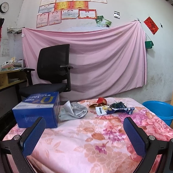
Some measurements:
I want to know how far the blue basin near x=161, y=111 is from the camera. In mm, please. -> The depth is 497 millimetres.
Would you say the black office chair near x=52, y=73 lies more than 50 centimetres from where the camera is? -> yes
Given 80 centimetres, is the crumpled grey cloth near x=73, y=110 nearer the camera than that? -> yes
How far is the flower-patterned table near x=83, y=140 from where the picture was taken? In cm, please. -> It's roughly 19.6 centimetres from the lens.
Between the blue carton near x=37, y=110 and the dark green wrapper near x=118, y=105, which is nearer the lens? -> The blue carton is closest.
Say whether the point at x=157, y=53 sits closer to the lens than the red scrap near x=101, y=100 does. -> no
